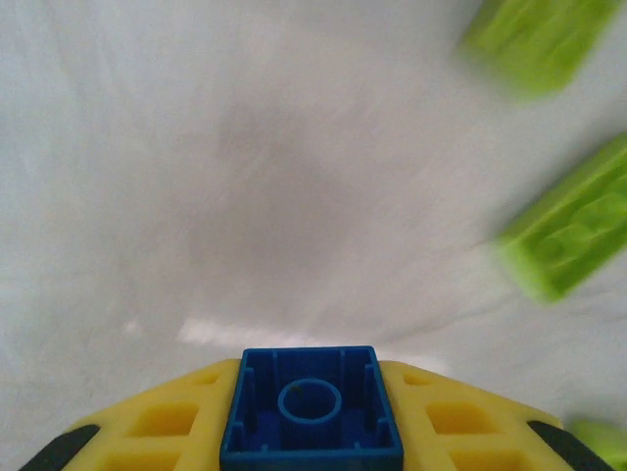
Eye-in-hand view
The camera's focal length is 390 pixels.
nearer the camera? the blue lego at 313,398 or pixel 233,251 the blue lego at 313,398
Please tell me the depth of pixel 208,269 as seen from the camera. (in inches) approximately 5.3 in
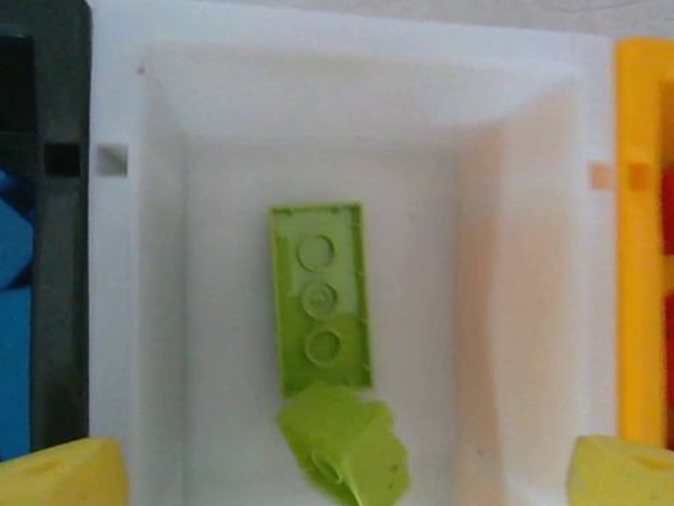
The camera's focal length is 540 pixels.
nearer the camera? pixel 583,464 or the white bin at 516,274 pixel 583,464
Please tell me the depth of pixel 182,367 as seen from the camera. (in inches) approximately 7.0 in
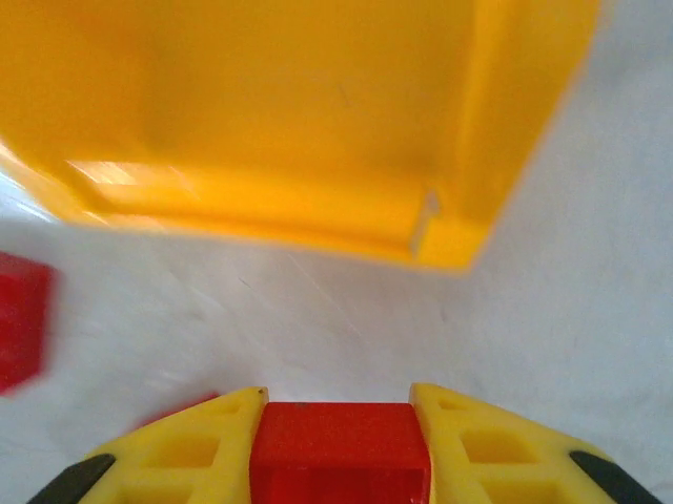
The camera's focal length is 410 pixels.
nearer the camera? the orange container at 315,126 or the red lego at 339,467 the red lego
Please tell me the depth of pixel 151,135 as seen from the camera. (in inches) approximately 5.6 in
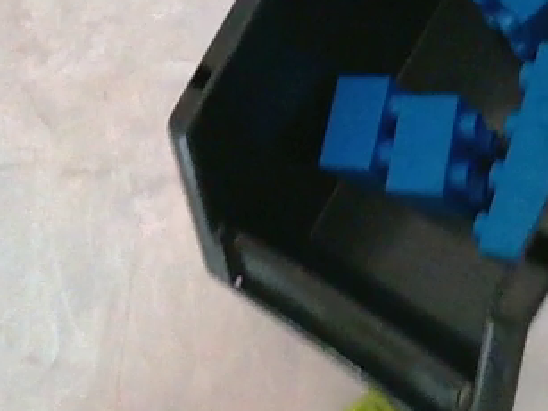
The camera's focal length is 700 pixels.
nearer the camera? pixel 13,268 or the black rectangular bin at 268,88 the black rectangular bin at 268,88
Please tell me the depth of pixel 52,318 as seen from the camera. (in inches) approximately 13.2 in
